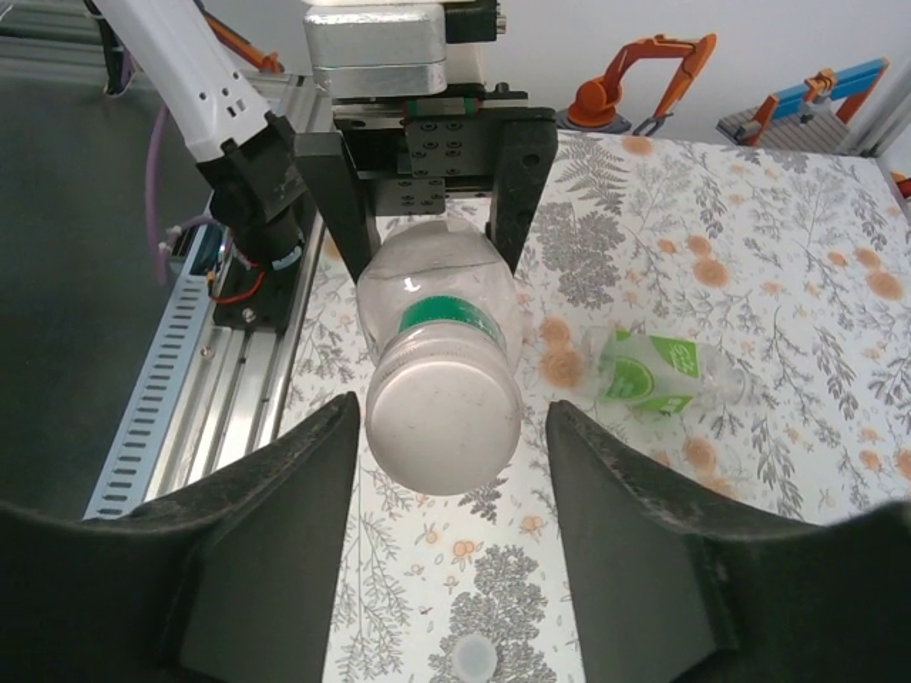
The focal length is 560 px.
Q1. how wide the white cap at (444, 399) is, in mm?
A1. ~39 mm

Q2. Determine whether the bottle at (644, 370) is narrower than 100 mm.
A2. Yes

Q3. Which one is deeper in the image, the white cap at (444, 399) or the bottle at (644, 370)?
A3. The bottle

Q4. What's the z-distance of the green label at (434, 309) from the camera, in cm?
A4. ~17.0 cm

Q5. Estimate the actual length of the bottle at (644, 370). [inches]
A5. ~6.1 in

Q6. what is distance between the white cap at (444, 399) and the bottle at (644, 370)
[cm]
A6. ~37.7 cm

